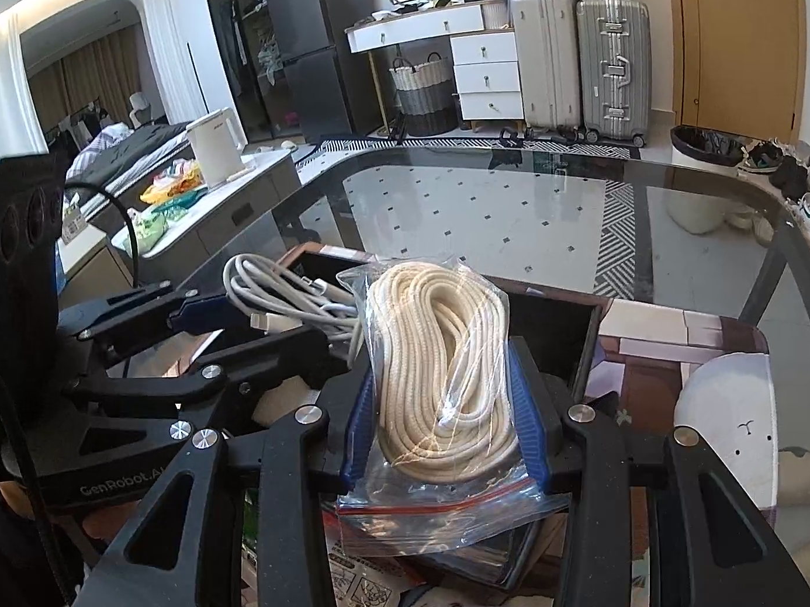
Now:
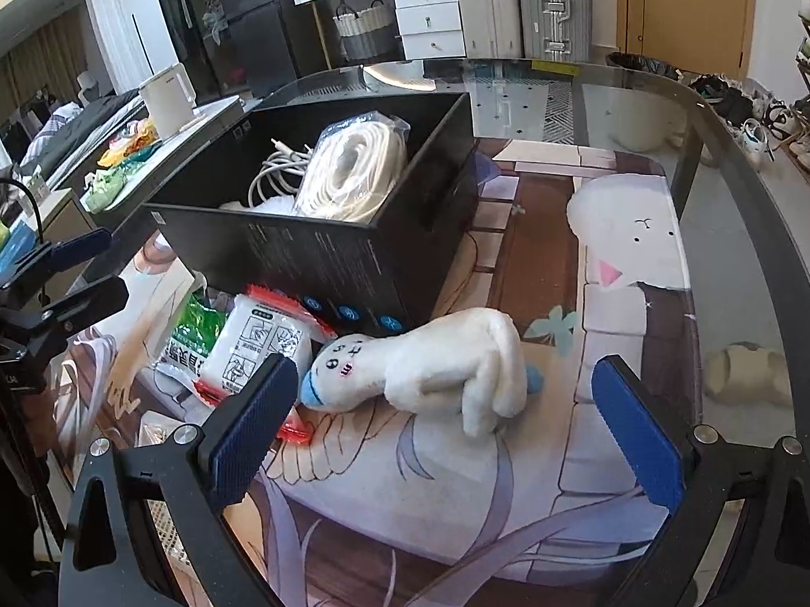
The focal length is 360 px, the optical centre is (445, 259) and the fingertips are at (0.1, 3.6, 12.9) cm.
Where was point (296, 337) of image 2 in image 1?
[384, 593]
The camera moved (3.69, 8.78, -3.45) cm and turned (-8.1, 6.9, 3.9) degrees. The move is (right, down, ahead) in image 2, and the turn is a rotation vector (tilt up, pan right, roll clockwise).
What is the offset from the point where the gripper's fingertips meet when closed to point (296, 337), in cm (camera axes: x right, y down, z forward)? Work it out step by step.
Same point in image 1: (384, 593)
Lens distortion: too large to triangulate
Depth ~ 14.5 cm
Right of the camera ~ -6.6 cm
Down from the camera ~ 3.4 cm
From the fingertips = (right, down, depth) - fingertips = (-6.6, 3.4, 14.5) - (0.1, 3.6, 12.9) = (-6.7, -0.2, 1.6) cm
Between the fingers? no
